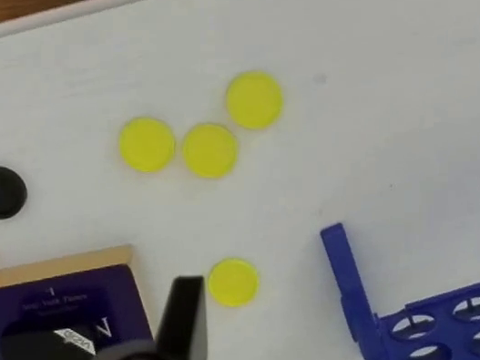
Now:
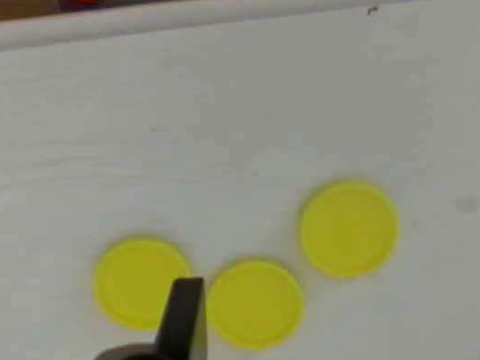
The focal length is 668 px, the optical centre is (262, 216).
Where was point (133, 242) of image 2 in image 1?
[137, 120]
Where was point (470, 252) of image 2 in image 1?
[328, 107]
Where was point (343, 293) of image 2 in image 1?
[260, 139]
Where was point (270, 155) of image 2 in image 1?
[204, 62]
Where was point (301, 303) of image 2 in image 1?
[235, 147]
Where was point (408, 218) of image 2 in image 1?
[288, 90]
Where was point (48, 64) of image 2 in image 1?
[80, 27]
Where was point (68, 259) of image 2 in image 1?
[104, 135]
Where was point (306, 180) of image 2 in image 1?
[227, 74]
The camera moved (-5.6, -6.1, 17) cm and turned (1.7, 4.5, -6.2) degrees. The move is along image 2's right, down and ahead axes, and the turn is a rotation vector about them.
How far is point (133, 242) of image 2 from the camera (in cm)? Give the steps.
Match in image 1: (137, 120)
Lens distortion: small
Without the rotation = (137, 120) rotated by (-1.7, -4.5, 6.2) degrees = (93, 123)
Disparity in y = 123 − 242 = -119 px
Pixels from centre = 123 − 216 = -93 px
Depth = (focal length × move down − pixels from centre × move ahead) / disparity = (668 × (-6.1) − (-93) × 17) / (-119) = (-4074.8 − (-1581)) / (-119) = -2493.8 / (-119) = 21.0 cm
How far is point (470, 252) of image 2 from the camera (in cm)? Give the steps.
Match in image 1: (328, 107)
Lens distortion: small
Without the rotation = (328, 107) rotated by (-1.7, -4.5, 6.2) degrees = (285, 133)
Disparity in x = 285 − 470 = -185 px
Pixels from centre = 285 − 262 = 23 px
Depth = (focal length × move right − pixels from centre × move ahead) / disparity = (668 × (-5.6) − 23 × 17) / (-185) = (-3740.8 − 391) / (-185) = -4131.8 / (-185) = 22.3 cm
